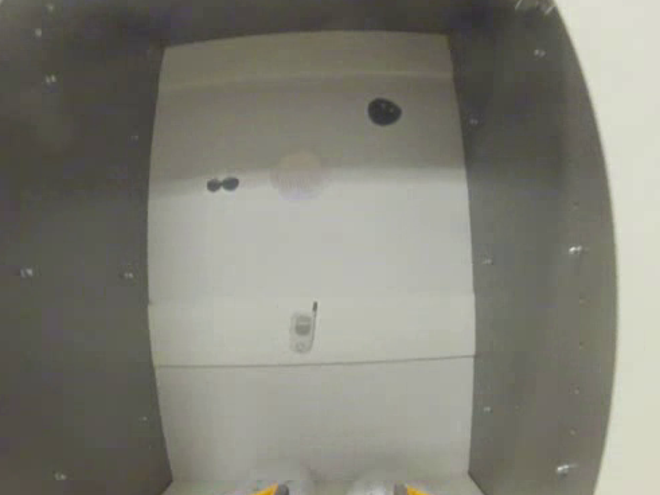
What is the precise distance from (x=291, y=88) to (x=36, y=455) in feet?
1.535

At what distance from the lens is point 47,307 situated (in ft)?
0.847

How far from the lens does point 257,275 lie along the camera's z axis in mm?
439

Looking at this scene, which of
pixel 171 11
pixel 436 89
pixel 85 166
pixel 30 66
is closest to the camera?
pixel 30 66

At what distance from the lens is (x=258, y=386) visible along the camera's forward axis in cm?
42.1

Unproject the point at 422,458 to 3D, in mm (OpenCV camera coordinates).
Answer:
(99, 255, 412)

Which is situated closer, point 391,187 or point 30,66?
point 30,66

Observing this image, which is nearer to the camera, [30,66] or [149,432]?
[30,66]

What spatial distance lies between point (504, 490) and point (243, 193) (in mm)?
417

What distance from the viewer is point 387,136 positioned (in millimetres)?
467

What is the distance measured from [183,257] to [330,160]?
0.626 feet

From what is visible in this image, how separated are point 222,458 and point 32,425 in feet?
0.820

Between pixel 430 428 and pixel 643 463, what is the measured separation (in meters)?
0.296

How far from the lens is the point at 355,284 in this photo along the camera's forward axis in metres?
0.438

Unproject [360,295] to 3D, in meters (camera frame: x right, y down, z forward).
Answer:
(0.031, 0.054, 0.436)

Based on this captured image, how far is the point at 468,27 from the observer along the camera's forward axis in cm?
40.6

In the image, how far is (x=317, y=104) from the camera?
1.551 feet

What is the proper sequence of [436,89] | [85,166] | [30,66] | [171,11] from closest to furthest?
[30,66] → [85,166] → [171,11] → [436,89]

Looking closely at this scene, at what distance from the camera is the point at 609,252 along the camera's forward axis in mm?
198

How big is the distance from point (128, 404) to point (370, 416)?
24.2 cm

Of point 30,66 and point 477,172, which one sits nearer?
point 30,66

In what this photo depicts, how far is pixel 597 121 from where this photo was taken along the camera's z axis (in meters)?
0.202

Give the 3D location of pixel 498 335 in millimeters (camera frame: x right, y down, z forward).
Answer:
(150, 87, 364)
